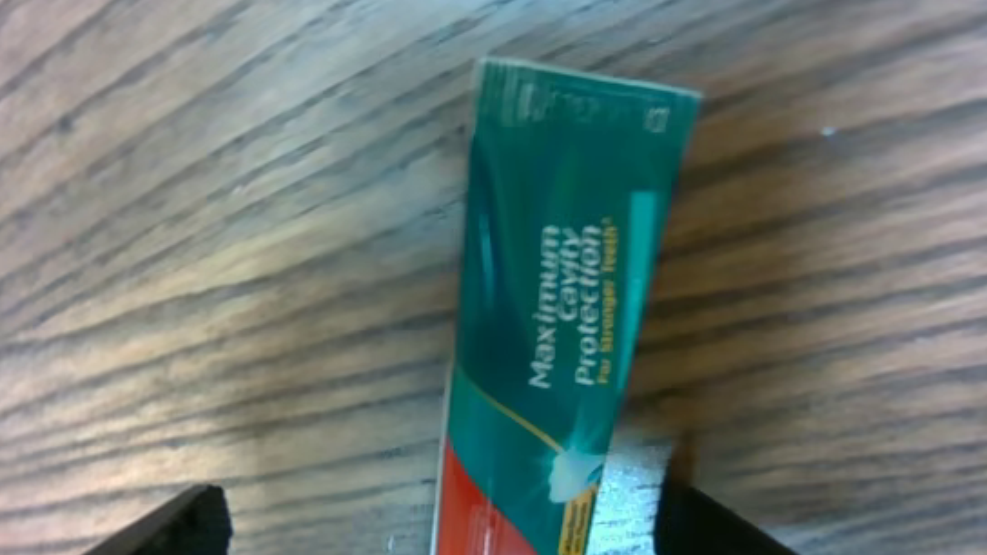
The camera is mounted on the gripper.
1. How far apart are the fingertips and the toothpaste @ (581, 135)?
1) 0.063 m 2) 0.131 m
1) 0.063 m
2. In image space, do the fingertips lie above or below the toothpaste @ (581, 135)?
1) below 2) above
1) below
